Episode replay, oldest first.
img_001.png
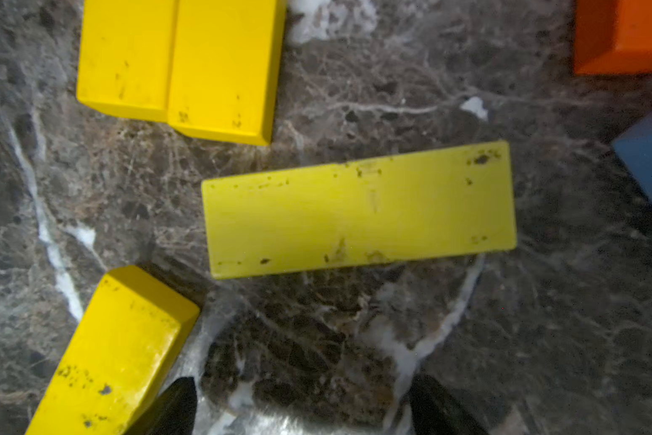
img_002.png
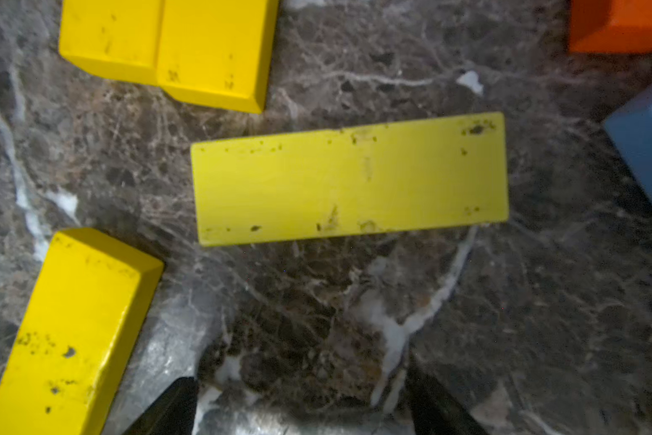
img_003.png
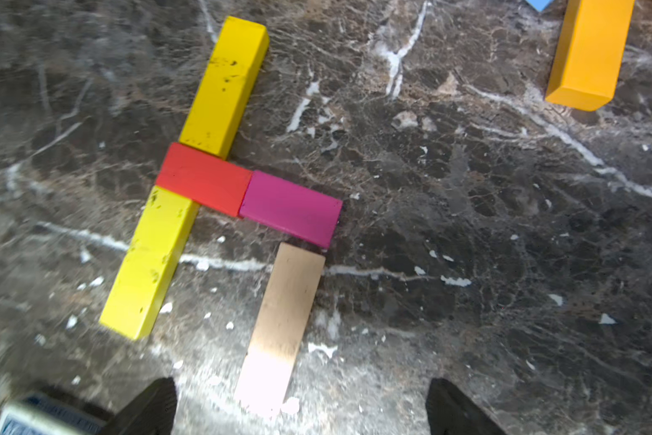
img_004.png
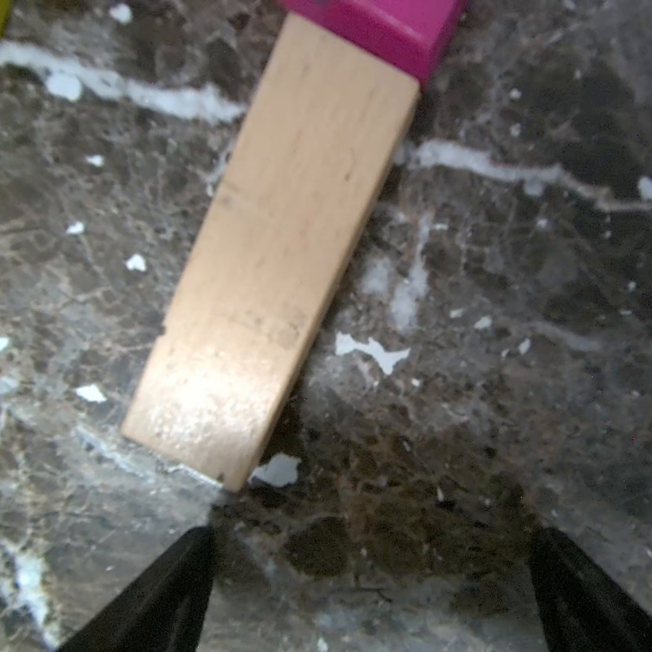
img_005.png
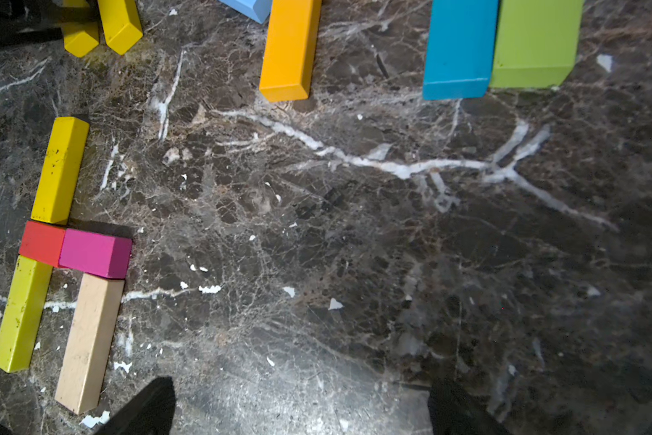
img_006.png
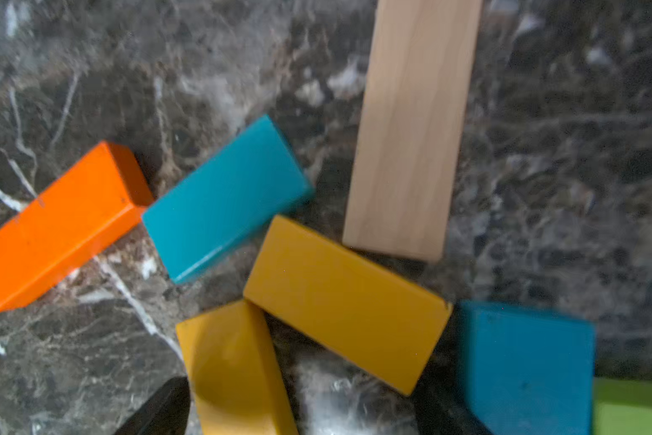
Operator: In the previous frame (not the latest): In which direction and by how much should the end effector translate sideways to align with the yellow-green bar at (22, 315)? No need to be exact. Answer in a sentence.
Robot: The sideways correction needed to align the end effector with the yellow-green bar at (22, 315) is 237 millimetres to the left.
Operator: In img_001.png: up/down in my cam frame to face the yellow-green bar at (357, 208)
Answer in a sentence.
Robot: In the wrist camera frame, the gripper points at the yellow-green bar at (357, 208) by going up.
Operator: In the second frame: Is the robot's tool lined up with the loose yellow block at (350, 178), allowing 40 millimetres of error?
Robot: no
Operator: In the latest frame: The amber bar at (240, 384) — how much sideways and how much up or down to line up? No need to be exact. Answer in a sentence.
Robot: Pointing the fingers straight at the amber bar at (240, 384) calls for a shift of 20 millimetres to the left and 1 millimetre up.
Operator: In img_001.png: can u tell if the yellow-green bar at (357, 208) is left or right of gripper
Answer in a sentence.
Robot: The side of the gripper that the yellow-green bar at (357, 208) is on is the right.
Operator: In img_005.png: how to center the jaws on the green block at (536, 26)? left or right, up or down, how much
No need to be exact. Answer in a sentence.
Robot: You point straight at the green block at (536, 26) after moving 106 millimetres to the right and 107 millimetres up.
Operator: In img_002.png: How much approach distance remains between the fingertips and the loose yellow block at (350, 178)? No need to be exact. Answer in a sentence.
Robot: The along-axis distance from the fingertips to the loose yellow block at (350, 178) works out to 16 millimetres.
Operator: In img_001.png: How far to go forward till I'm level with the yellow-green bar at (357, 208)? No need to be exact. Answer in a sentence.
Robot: The approach-axis offset between the TCP and the yellow-green bar at (357, 208) is 14 millimetres.
